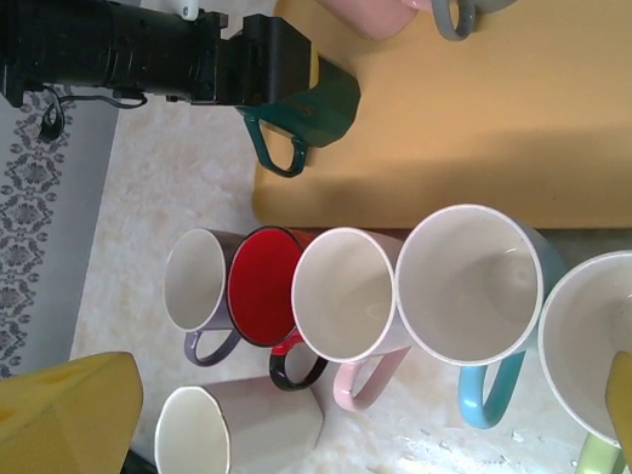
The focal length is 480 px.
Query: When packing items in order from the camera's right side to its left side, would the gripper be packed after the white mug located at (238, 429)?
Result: No
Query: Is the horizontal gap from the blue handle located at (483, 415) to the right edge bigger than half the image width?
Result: No
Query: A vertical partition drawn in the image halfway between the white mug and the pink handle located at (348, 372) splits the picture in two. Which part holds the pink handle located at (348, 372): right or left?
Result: Right
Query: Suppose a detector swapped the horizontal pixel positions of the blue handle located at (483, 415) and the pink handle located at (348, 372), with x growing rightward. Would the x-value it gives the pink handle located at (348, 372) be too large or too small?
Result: Too large
